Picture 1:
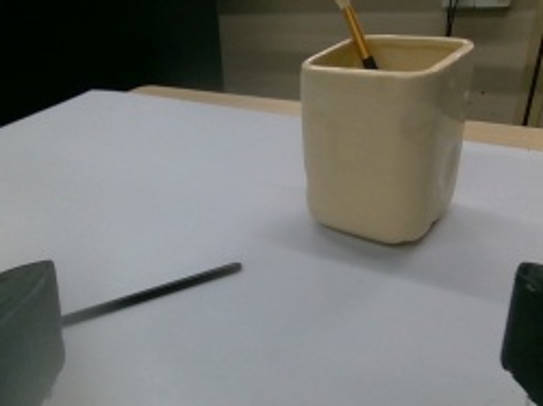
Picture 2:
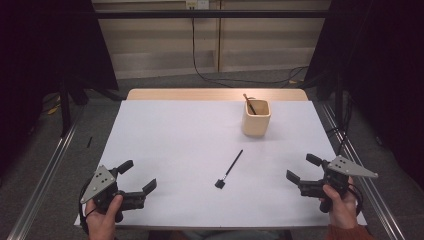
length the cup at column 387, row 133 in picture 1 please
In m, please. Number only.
0.134
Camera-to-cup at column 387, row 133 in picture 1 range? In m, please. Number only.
0.256
